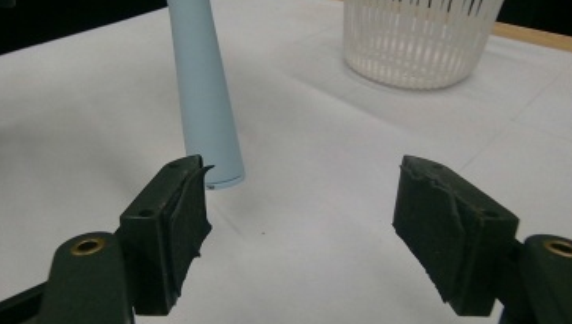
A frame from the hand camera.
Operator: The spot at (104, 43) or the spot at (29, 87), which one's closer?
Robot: spot at (29, 87)
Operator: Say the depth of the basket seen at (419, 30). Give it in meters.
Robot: 0.274
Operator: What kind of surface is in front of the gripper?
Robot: It is a flat, white surface, like a covered tabletop.
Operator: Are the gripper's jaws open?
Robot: Yes, the gripper's jaws are open.
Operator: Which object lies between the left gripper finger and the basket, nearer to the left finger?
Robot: the light blue cylinder
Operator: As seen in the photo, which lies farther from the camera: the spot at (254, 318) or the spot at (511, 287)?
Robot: spot at (254, 318)
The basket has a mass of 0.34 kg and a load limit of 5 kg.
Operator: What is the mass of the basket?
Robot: 0.34 kg
